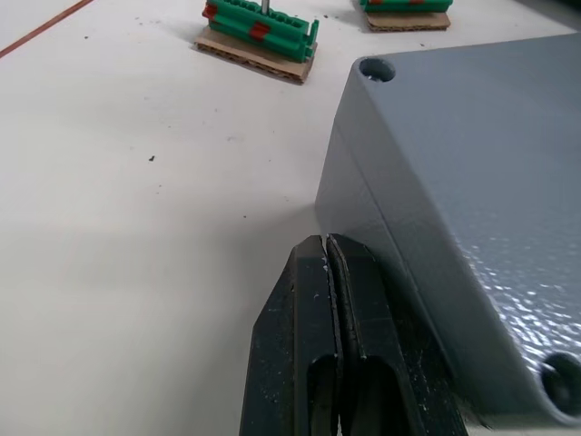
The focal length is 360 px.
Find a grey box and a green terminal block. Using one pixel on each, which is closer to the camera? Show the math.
Grey box: pixel (452, 170), depth: about 6.5 cm
Green terminal block: pixel (275, 31), depth: about 14.7 cm
Compare the depths: 6.5 < 14.7
Answer: grey box
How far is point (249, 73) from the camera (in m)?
0.16
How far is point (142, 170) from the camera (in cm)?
12.7
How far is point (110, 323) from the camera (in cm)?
10.0
